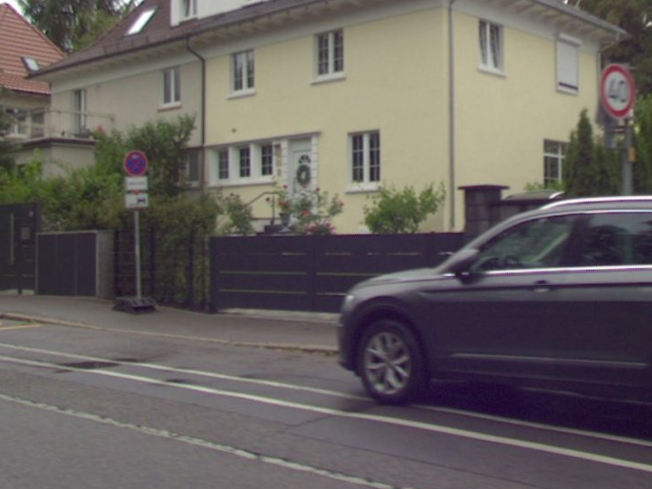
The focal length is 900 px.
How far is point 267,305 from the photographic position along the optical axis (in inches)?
558

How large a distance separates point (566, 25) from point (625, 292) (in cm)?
2110

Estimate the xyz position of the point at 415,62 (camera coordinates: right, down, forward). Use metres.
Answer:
(2.25, -4.44, 22.44)

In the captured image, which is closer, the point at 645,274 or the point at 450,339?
the point at 645,274

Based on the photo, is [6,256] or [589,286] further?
[6,256]

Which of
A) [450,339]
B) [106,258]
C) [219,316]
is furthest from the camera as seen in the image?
[106,258]

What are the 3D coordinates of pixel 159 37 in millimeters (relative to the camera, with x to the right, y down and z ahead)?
(-5621, -6863, 30931)

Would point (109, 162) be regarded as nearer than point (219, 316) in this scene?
No

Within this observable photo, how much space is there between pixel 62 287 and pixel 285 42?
35.9 feet

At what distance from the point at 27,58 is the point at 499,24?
27.1m

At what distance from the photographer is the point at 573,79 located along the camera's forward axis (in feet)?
86.7

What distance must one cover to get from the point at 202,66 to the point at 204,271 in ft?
46.6

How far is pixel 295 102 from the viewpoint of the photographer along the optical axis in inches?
1002

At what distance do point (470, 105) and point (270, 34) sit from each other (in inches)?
268

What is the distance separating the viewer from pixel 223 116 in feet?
90.8

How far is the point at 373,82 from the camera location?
2342 centimetres

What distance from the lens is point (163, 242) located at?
1606 centimetres

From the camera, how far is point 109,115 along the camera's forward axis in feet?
105

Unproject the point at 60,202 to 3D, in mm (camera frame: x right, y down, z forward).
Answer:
(-7233, -1150, 25220)

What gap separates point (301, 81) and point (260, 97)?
1698 millimetres

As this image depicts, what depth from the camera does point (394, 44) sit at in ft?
75.2

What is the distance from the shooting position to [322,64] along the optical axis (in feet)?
82.1

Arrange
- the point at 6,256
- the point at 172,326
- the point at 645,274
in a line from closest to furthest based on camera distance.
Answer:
the point at 645,274 → the point at 172,326 → the point at 6,256
